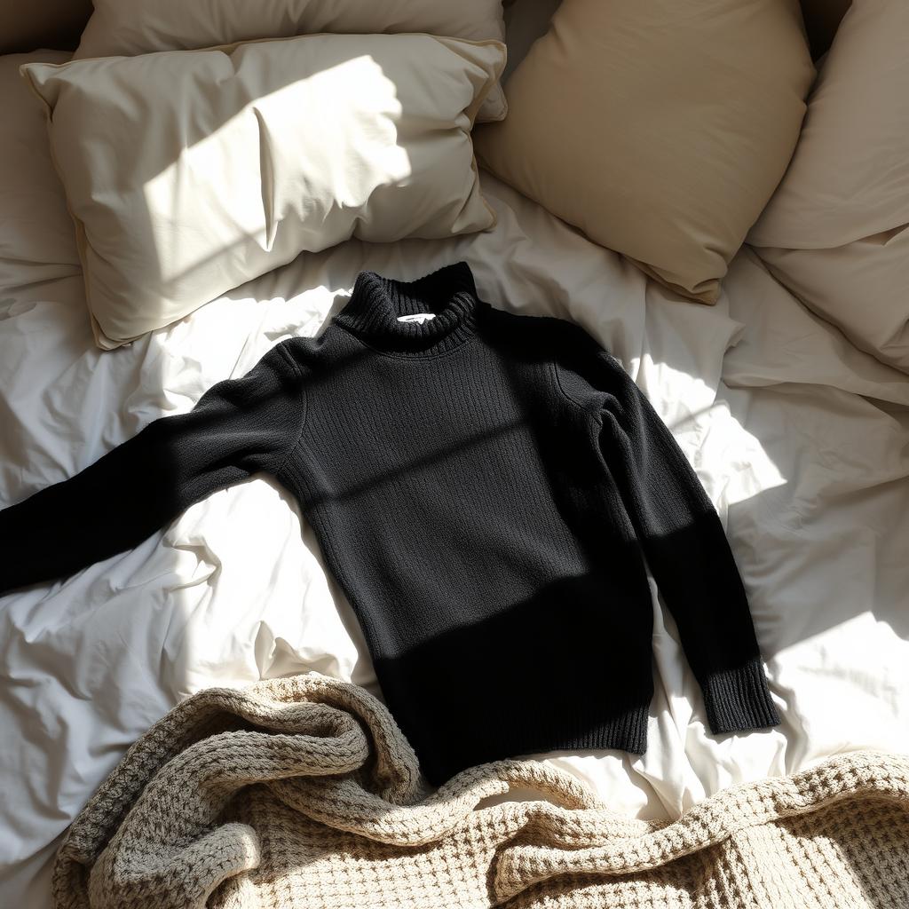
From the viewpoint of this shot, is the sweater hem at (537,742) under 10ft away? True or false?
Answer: True
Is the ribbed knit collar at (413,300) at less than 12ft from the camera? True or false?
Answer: True
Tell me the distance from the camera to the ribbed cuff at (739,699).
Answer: Roughly 6.0ft
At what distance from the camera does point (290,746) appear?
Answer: Roughly 5.8ft
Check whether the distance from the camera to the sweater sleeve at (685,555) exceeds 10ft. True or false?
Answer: False
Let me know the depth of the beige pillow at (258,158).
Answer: Roughly 6.5ft
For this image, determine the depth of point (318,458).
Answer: Roughly 6.5ft
